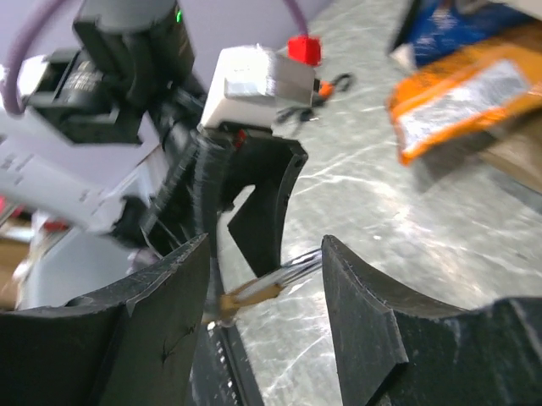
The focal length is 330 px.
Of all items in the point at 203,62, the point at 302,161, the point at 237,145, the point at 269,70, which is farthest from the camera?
the point at 203,62

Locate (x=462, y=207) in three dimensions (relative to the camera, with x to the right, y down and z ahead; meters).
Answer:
(0.235, 0.008, 0.419)

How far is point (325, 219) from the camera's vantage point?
0.517m

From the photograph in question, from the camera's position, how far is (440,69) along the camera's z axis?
457 millimetres

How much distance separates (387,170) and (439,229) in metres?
0.118

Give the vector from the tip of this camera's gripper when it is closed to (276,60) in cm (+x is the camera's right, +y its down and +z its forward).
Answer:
(0.5, -9.4, 2.8)

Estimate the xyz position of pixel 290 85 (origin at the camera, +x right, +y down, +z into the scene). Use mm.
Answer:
(7, -64, 184)

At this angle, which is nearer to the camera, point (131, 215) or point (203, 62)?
point (131, 215)

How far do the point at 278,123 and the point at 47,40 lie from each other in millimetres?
458

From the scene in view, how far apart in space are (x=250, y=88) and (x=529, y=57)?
364 mm

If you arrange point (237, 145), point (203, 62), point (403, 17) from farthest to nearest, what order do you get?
point (203, 62)
point (403, 17)
point (237, 145)

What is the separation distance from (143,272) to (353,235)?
0.412m

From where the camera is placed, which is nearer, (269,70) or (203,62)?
(269,70)

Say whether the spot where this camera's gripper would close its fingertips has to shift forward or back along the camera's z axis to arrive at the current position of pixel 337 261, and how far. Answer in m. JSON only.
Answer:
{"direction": "back", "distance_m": 0.040}

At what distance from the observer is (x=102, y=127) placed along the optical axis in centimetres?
27.2

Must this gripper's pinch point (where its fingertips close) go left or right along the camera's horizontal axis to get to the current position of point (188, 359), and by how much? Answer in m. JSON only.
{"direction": "left", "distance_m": 0.025}

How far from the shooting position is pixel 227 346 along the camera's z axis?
1.698 feet

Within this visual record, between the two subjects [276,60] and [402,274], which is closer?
[276,60]

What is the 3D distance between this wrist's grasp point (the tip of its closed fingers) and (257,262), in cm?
13.0

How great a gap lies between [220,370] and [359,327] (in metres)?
0.491

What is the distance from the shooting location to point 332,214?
515mm

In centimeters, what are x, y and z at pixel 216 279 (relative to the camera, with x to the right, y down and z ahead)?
(-4.1, 5.3, 22.3)

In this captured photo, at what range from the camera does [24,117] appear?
0.281 metres

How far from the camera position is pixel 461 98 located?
408 mm

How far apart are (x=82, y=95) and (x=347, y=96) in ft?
1.491

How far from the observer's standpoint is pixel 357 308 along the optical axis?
0.269ft

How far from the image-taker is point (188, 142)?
0.215 meters
